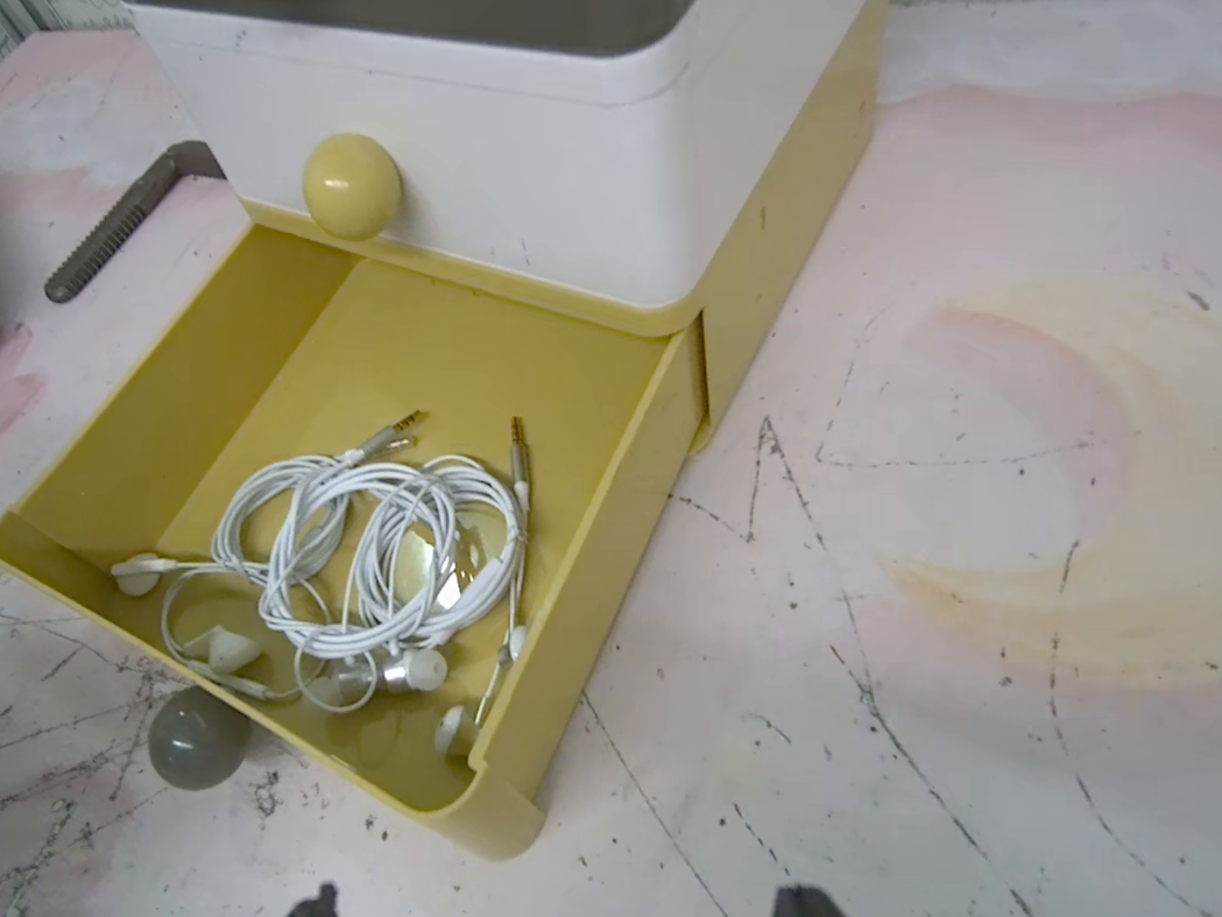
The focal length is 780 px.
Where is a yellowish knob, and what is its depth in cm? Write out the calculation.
Position in the image: (347, 170)
Endpoints: (315, 222), (386, 151)
Apparent size = √((386 − 315)² + (222 − 151)²) = 100 px
Actual size ≈ 2.9 cm
Distance from the camera = focal length × actual size / apparent size = 780 × 2.9 / 100 = 22.6 cm
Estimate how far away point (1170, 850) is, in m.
0.197
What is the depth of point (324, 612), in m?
0.289
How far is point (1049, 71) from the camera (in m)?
0.358
